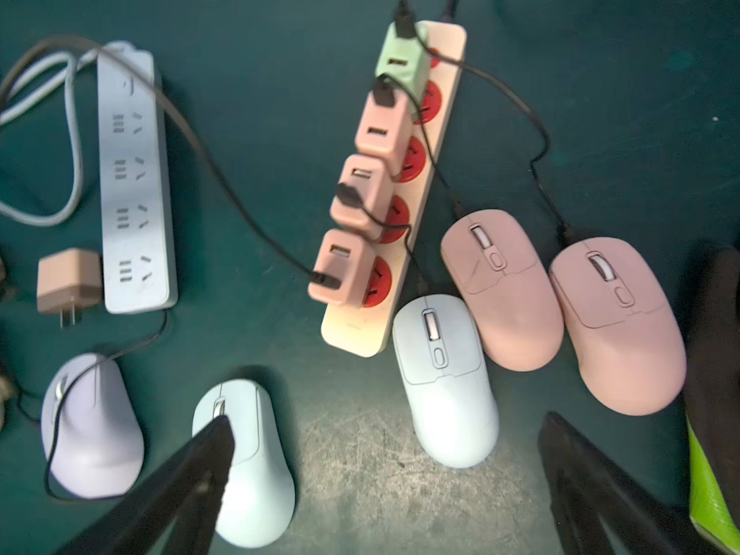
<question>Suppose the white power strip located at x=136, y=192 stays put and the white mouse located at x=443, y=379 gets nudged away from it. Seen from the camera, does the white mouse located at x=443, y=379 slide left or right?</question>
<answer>right</answer>
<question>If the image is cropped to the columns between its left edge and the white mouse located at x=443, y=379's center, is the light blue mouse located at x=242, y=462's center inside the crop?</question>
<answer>yes</answer>
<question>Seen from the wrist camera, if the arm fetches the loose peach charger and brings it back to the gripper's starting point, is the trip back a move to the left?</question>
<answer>no</answer>
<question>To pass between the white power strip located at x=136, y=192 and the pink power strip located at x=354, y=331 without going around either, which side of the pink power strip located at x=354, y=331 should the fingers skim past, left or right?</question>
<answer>left</answer>
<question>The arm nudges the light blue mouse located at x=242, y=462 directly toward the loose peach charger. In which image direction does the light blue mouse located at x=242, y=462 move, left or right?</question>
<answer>left</answer>
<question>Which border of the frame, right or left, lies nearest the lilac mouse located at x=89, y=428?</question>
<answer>left</answer>
